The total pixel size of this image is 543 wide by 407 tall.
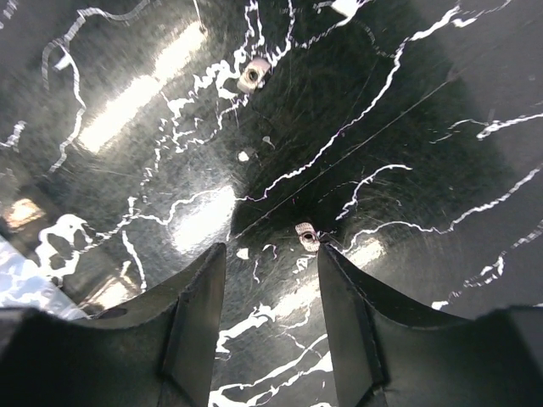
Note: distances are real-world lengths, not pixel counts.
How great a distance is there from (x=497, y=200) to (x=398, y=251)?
0.049m

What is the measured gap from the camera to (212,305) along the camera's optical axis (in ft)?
0.379

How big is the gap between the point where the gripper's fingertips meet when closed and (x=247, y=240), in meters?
0.020

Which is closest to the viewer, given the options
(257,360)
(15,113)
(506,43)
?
(506,43)

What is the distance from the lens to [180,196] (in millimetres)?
160

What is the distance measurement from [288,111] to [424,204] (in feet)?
0.248

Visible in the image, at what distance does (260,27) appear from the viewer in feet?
0.442

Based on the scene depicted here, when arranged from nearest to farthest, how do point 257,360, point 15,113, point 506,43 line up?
point 506,43, point 15,113, point 257,360

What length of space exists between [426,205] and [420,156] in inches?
0.92

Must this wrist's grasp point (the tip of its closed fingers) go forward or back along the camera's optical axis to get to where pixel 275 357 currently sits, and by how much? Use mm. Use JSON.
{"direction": "forward", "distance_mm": 37}

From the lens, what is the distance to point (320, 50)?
0.136 meters

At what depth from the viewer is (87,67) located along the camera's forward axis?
0.145m

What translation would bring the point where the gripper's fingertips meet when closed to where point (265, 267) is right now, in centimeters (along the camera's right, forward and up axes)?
(-0.3, 1.9, -1.1)

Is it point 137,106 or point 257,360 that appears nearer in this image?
point 137,106

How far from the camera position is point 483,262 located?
0.523 feet

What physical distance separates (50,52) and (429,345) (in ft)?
0.582

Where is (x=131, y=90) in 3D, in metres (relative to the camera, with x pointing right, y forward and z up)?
(-0.064, 0.146, 0.052)

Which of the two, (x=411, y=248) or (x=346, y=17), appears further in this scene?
(x=411, y=248)

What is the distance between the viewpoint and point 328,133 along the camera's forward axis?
0.146 metres

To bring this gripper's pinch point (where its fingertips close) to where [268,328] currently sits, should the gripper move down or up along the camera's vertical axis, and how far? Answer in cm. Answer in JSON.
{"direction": "down", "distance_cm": 4.7}

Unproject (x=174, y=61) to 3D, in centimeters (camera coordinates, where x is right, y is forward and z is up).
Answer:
(-4.3, 14.1, 6.2)

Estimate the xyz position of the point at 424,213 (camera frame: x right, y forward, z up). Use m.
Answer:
(0.070, 0.154, -0.003)

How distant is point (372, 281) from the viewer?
9.8 cm

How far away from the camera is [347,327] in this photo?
90mm

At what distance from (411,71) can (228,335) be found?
0.520 ft

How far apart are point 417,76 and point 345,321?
104mm

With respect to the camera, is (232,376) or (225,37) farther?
(232,376)
